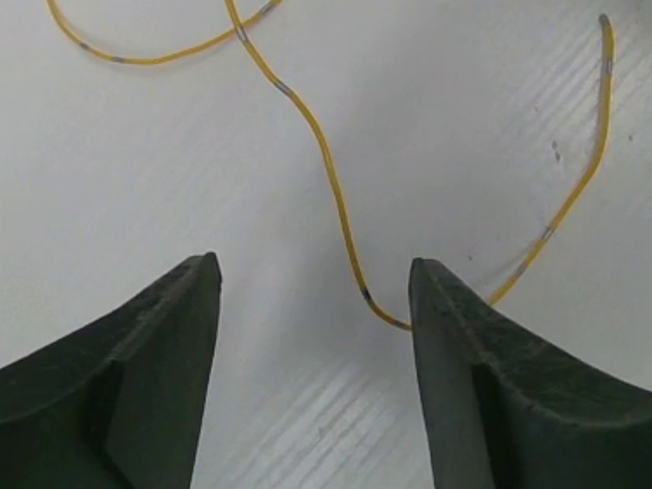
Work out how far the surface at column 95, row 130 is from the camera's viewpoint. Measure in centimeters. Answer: 21.1
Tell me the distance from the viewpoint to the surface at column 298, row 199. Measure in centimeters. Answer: 19.8
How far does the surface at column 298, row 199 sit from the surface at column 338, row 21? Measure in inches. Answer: 2.1
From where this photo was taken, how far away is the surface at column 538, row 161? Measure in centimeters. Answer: 18.1
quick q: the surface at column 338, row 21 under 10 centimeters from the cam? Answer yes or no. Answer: No
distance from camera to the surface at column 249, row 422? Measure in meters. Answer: 0.207
